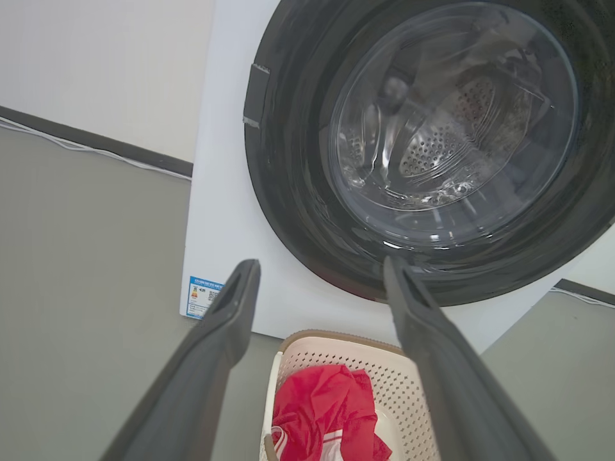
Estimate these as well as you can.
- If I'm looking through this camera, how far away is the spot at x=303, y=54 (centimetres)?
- Around 32.2 centimeters.
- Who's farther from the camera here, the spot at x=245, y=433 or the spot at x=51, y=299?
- The spot at x=51, y=299 sits farther back.
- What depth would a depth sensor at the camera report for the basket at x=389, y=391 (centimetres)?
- Somewhere near 58.2 centimeters.
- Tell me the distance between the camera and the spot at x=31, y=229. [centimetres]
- Its depth is about 70.4 centimeters.
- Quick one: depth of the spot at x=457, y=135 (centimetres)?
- 41.6 centimeters.
